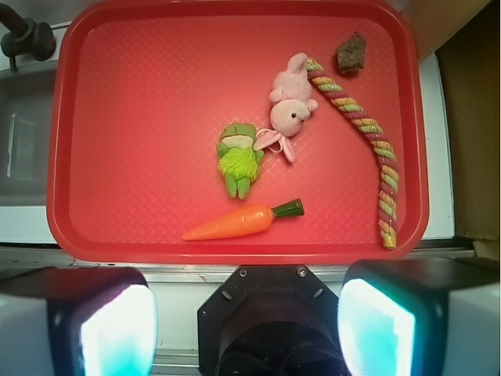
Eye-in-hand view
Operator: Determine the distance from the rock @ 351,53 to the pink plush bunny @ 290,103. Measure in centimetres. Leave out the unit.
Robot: 9.8
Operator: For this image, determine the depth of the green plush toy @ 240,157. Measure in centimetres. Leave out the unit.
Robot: 25.5
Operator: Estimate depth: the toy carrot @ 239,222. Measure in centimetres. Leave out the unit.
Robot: 25.9
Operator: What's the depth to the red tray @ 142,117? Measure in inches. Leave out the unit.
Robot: 11.4
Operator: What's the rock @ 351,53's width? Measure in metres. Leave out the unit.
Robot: 0.032
